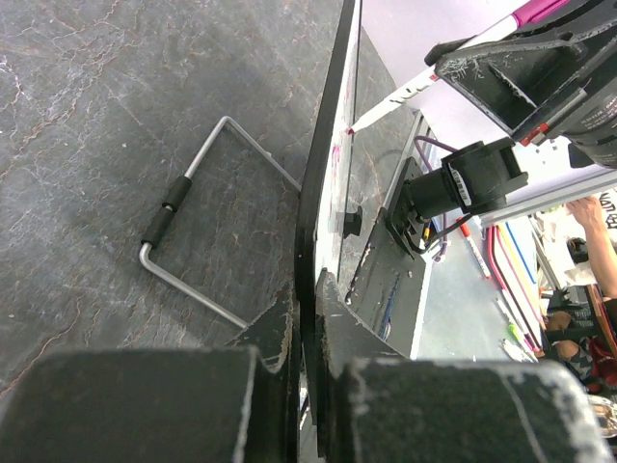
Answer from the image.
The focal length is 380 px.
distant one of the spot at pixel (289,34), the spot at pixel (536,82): spot at pixel (289,34)
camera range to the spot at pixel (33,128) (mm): 200
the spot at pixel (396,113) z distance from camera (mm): 672
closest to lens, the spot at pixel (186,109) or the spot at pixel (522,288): spot at pixel (186,109)
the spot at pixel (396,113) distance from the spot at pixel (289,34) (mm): 281
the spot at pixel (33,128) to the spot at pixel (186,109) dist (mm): 109
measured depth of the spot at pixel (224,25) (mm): 358
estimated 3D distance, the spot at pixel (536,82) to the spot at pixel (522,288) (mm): 749
